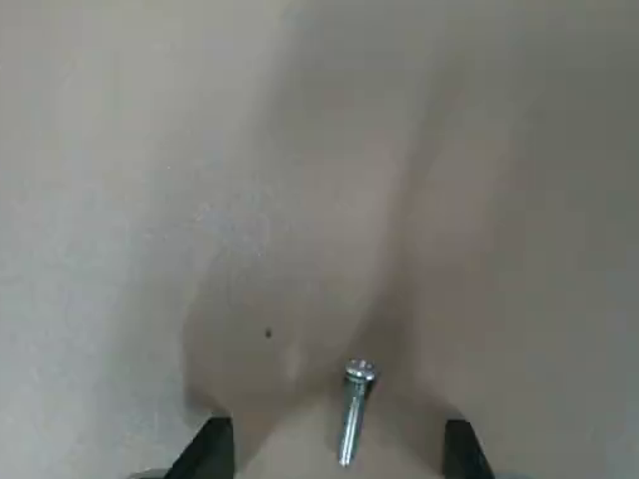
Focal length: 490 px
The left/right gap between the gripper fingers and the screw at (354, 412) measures 0.5cm to the right.
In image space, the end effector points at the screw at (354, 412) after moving up.
